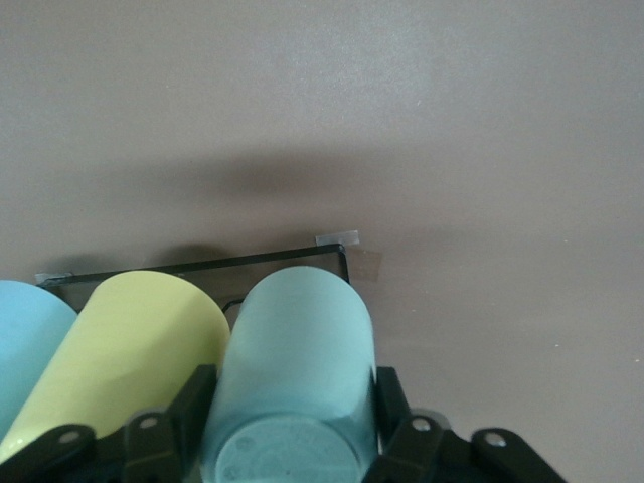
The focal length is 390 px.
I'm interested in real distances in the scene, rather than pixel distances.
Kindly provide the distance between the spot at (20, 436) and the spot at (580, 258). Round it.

Around 34 centimeters.

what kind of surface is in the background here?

A plain, smooth greyish surface

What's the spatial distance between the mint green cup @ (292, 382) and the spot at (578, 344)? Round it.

Around 28 centimeters.

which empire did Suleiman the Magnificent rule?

The Ottoman Empire

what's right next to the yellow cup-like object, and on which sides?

There's a light blue one to its left and a teal one to its right.

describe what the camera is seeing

Three pastel cup-like objects, two bluish and one yellow, lie by a thin black frame taped to a plain greyish surface, with black gripper parts at the bottom edge.

